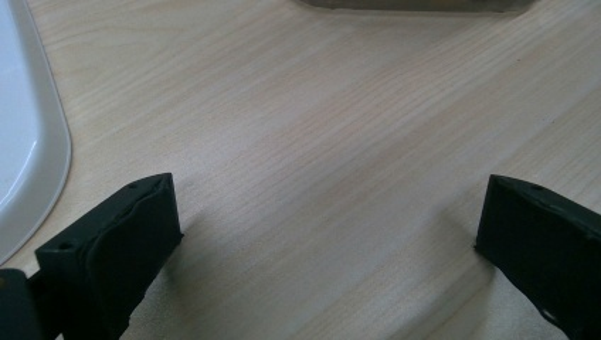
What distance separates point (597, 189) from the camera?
0.349ft

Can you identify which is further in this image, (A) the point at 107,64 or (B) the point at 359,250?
(A) the point at 107,64

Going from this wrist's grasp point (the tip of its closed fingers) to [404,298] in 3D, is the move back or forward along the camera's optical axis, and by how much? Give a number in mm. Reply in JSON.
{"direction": "back", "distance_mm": 20}

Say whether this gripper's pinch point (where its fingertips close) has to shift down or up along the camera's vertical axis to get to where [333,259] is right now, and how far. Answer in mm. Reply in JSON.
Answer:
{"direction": "down", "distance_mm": 21}

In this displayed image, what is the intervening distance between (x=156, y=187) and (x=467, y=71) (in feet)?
0.419

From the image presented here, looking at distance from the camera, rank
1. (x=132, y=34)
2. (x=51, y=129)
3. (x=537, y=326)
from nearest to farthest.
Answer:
1. (x=537, y=326)
2. (x=51, y=129)
3. (x=132, y=34)

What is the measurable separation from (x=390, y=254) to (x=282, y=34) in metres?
0.104

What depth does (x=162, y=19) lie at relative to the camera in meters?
0.144

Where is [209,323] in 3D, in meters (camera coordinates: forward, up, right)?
(0.091, -0.046, -0.027)

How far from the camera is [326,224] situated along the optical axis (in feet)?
0.337

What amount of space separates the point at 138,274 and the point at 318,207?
0.057m

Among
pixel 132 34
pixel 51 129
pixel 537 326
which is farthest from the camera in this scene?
pixel 132 34

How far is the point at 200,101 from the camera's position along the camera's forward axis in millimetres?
124

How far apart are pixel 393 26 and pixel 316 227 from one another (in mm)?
101

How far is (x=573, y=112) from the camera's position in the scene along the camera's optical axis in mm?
120

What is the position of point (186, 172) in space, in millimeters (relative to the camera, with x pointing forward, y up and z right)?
(111, -1, -41)

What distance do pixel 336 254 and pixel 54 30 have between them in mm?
162

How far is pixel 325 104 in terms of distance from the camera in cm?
12.3

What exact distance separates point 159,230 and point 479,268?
95 millimetres

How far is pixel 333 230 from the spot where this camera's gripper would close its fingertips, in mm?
17

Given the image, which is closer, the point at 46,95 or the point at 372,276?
the point at 372,276

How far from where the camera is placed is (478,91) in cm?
12.5

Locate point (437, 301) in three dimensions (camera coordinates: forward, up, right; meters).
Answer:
(0.093, -0.040, 0.041)

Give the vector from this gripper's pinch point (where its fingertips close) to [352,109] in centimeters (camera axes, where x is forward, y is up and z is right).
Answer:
(0.8, 3.1, 1.1)

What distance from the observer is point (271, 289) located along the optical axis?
9.4 cm

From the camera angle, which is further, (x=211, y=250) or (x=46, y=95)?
(x=46, y=95)

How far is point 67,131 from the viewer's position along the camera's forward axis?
118 millimetres
